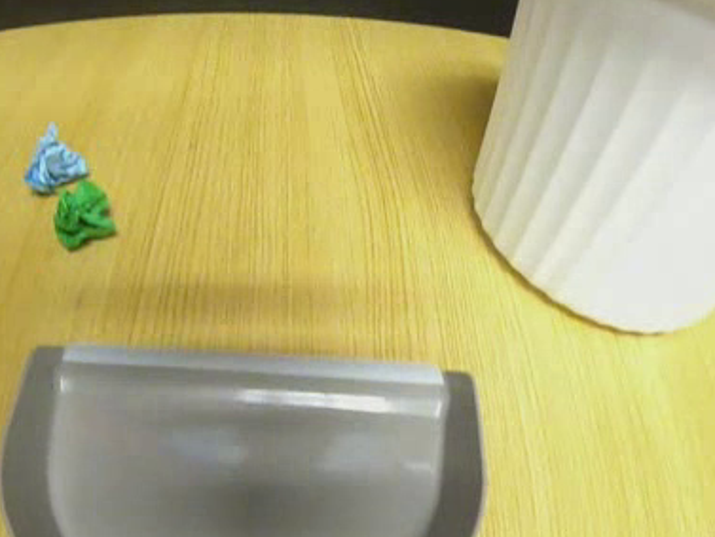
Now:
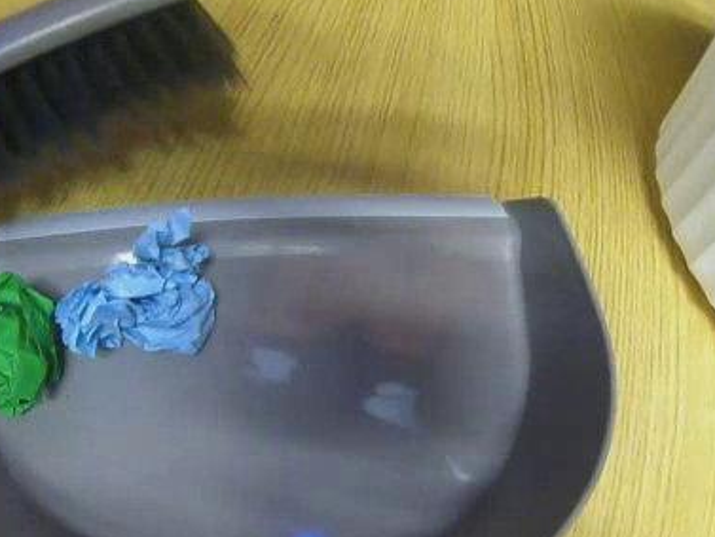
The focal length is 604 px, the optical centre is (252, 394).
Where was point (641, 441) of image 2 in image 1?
[509, 385]
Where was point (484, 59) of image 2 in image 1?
[343, 155]
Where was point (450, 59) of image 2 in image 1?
[320, 159]
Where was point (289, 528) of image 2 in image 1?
[297, 469]
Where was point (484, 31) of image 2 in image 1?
[339, 132]
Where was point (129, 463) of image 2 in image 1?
[181, 450]
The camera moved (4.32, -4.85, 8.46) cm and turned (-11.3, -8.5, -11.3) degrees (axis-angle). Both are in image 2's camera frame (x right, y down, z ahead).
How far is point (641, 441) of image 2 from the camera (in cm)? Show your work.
In image 1: (509, 385)
Lens distortion: too large to triangulate
Depth ≈ 16.3 cm
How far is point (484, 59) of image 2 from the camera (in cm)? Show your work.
In image 1: (343, 155)
Lens distortion: too large to triangulate
Depth ≈ 22.1 cm
